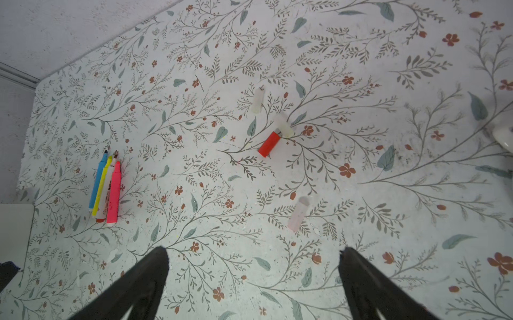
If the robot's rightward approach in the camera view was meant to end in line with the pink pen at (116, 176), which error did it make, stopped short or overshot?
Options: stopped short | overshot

overshot

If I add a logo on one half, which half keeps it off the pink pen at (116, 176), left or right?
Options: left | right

right

